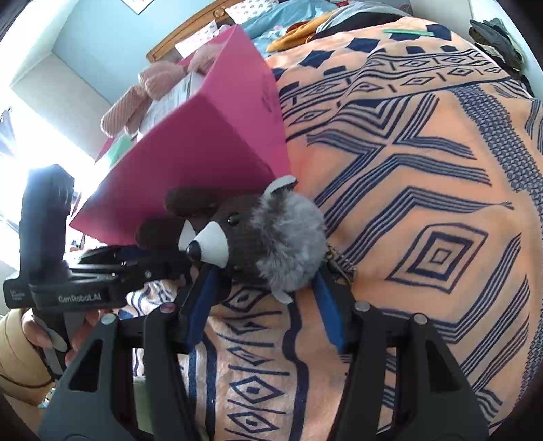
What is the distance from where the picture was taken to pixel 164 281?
0.174 m

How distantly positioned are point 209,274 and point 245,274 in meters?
0.019

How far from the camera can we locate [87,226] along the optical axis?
192 millimetres

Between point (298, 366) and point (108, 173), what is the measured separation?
187 mm

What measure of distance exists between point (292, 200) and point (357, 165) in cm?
7.3

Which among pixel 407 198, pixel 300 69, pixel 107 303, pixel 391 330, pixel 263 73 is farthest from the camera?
pixel 300 69

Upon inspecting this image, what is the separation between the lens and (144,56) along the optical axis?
1.422 meters

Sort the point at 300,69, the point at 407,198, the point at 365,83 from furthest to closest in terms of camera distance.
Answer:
1. the point at 300,69
2. the point at 365,83
3. the point at 407,198

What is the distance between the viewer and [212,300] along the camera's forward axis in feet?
0.329

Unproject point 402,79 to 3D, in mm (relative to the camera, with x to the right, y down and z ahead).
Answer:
(144, -150, 155)

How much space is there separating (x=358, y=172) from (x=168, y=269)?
160mm

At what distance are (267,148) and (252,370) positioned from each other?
15.9 centimetres

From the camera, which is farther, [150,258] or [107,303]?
[150,258]

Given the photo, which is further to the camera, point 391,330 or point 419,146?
point 419,146

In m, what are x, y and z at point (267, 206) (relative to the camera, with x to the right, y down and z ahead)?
(-0.002, -0.007, 0.111)

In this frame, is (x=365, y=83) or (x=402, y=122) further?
(x=365, y=83)

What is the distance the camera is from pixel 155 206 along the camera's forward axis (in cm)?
16.0

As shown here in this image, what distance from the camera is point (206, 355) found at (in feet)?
0.467

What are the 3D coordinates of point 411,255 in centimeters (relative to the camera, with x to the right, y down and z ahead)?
(8.2, 2.1, 10.3)

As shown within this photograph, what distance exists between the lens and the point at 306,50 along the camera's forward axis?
281 mm

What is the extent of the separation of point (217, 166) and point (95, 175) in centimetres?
20.5

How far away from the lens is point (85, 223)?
0.607ft

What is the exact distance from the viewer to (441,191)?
107 millimetres
